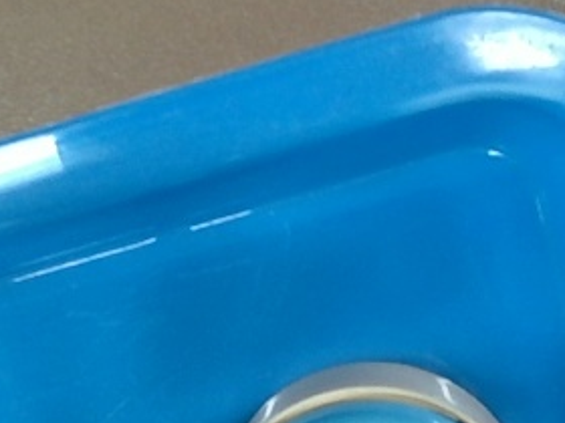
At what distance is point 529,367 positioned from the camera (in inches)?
6.06

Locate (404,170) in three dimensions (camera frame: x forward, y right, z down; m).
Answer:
(0.152, 0.024, -0.008)

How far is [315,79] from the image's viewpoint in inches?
4.89

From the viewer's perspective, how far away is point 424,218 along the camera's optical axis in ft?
0.503

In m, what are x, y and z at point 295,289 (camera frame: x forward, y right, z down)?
(0.160, 0.003, 0.016)

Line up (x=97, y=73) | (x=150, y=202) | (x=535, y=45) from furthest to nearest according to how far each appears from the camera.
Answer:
(x=97, y=73)
(x=150, y=202)
(x=535, y=45)

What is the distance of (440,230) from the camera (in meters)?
0.153

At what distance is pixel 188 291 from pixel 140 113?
47mm

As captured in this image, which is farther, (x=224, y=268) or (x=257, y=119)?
(x=224, y=268)

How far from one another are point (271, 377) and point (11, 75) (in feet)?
0.259

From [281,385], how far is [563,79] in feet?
0.281

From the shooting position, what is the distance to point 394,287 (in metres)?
0.157

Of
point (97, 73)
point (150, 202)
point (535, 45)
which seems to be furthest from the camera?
point (97, 73)

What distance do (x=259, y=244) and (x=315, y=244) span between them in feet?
0.037

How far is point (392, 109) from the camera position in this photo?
123 mm

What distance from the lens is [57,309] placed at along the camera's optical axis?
0.169 m

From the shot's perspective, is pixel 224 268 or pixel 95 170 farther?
pixel 224 268

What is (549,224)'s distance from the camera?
5.86 inches

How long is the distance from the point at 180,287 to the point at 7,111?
48 mm

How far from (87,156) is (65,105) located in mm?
38

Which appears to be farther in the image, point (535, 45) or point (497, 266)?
point (497, 266)

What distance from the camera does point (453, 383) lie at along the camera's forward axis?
0.514 ft

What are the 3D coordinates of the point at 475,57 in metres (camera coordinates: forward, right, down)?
(0.119, 0.030, -0.024)
